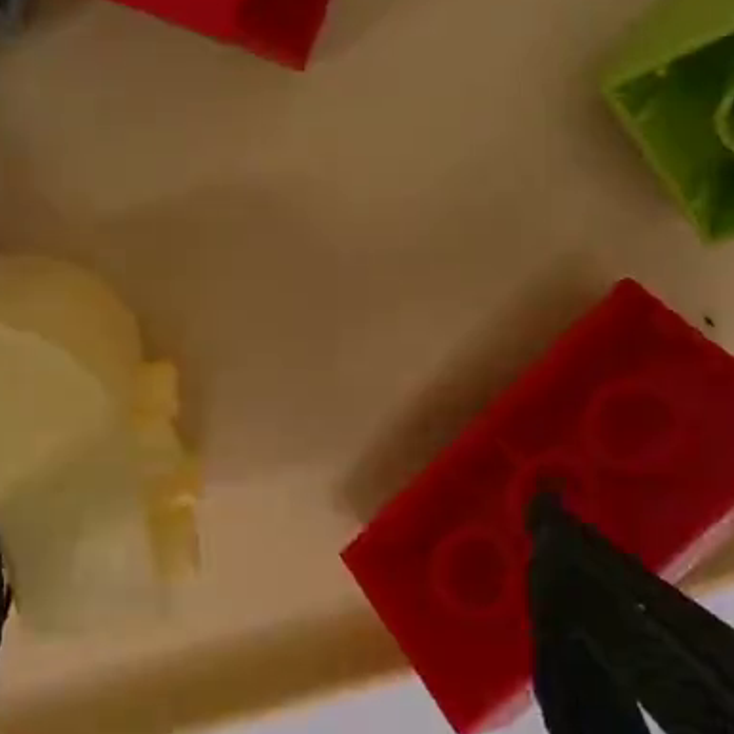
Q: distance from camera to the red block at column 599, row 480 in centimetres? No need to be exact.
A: 11 cm
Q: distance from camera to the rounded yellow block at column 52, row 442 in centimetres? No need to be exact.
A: 9 cm
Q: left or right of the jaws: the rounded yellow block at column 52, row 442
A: left
